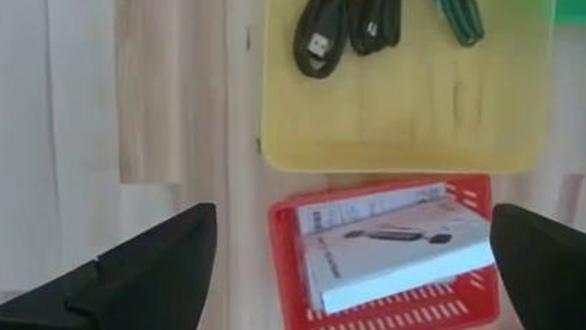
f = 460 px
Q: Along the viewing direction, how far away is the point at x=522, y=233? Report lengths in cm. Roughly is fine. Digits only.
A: 9
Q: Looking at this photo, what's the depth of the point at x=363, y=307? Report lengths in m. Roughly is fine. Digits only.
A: 0.36
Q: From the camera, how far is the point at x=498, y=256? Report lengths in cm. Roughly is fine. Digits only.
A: 10
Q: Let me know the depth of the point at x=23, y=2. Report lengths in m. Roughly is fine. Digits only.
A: 0.32
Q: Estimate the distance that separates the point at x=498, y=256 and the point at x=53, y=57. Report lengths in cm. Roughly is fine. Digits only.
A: 33
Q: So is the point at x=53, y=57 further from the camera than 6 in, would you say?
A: yes
